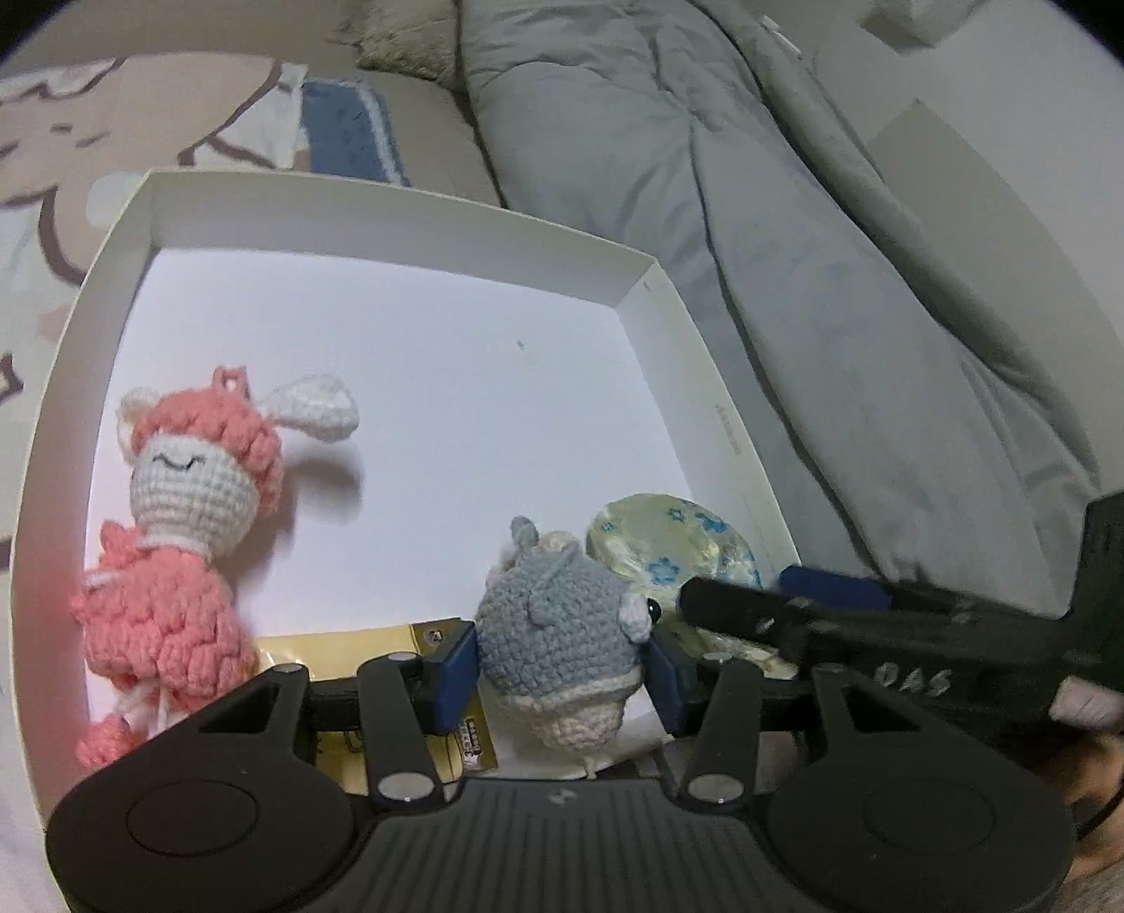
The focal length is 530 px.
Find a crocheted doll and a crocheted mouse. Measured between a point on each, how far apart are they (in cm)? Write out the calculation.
Crocheted doll: pixel (175, 520), depth ~ 11.7 cm
Crocheted mouse: pixel (562, 631), depth ~ 12.7 cm
Difference in the image plane ~ 11.1 cm
Depth difference = 12.7 - 11.7 = 1.0 cm
Straight-line distance = sqrt(difference in the image plane**2 + depth difference**2) = sqrt(11.1**2 + 1.0**2) = 11.1 cm
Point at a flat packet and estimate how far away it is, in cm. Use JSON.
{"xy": [338, 646], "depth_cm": 14.4}
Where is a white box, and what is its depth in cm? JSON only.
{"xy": [393, 210], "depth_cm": 23.1}
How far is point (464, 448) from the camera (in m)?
0.23
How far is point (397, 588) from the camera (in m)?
0.19
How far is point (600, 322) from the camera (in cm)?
33.5
